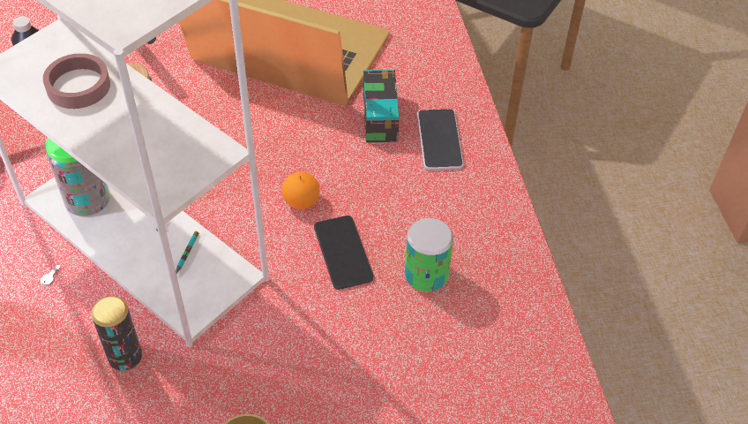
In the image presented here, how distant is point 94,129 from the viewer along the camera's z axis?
4.673ft

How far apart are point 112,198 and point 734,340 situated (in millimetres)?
1446

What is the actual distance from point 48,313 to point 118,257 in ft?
0.468

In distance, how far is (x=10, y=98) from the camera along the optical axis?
146.1cm

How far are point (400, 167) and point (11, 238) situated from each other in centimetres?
68.9

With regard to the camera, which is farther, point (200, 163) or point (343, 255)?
point (343, 255)

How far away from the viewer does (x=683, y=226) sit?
2504 mm

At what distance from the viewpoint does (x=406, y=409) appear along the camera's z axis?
149.9cm

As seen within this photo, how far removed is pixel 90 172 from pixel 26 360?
1.046ft

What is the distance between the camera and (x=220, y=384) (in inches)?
59.84

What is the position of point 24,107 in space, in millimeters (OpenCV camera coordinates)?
(-512, -153, 1450)

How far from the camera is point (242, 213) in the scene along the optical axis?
1.732 metres

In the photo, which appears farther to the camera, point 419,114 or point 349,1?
point 349,1

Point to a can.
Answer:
[116,333]

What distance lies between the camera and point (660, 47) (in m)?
2.927

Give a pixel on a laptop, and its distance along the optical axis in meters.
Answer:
(287, 46), 1.804 meters

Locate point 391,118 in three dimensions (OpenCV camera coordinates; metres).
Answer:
(0.031, -0.169, 1.796)

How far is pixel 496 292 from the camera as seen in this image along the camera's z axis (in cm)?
163.5

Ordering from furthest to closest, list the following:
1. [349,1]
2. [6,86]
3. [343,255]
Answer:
[349,1]
[343,255]
[6,86]
